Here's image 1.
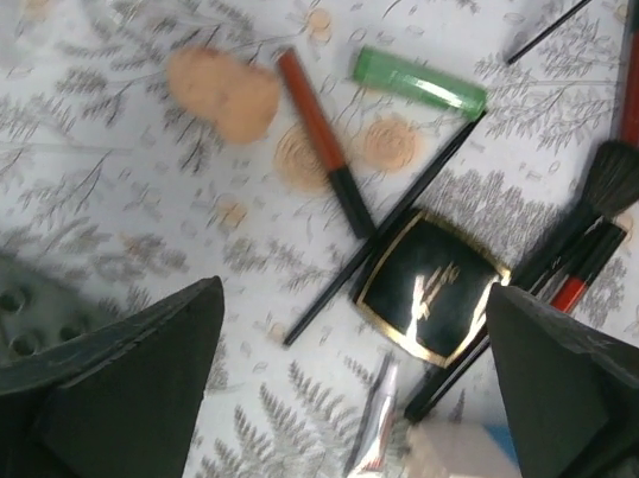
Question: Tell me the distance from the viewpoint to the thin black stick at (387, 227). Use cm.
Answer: 26.7 centimetres.

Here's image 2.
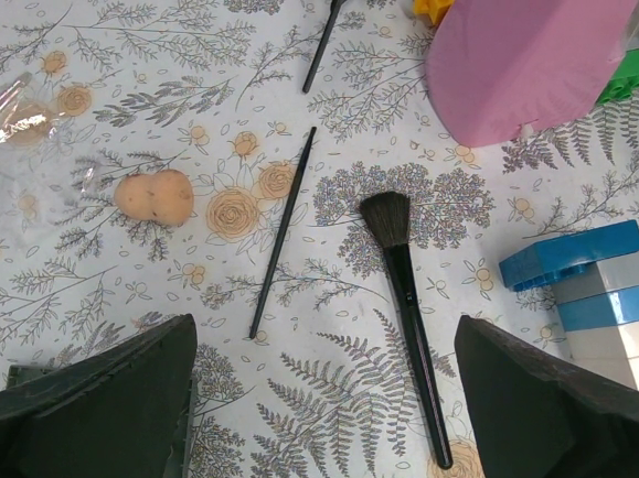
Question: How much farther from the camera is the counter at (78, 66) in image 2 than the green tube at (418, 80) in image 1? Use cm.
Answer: 12.2 centimetres.

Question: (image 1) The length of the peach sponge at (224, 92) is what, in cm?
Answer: 5.2 centimetres.

